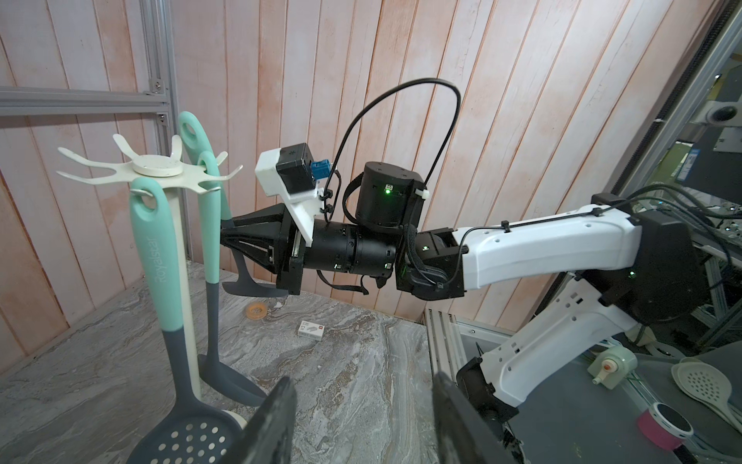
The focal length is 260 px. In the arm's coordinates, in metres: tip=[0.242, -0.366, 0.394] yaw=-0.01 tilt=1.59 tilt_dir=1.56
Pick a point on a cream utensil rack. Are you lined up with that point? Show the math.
Cream utensil rack: at (157, 165)
Where the gripper would land, going straight down: below the picture
Error right in the picture ≈ -0.145 m
Error up in the picture ≈ 0.113 m
Picture right, in the arm's axes = (cos(yaw), sin(yaw)) = (cos(-0.01), sin(-0.01)) = (1.000, -0.010)
Picture up, in the arm's axes = (-sin(yaw), cos(yaw)) = (0.010, 1.000)
Move = error right × picture right + error up × picture up = -0.145 × (1.000, -0.010) + 0.113 × (0.010, 1.000) = (-0.144, 0.114) m
Target = tip + move = (0.242, -0.366) + (-0.144, 0.114) = (0.098, -0.252) m
Length of the move = √((-0.144)² + 0.114²) = 0.184 m
Lined up (within 0.02 m)? 0.184 ≥ 0.02, so no
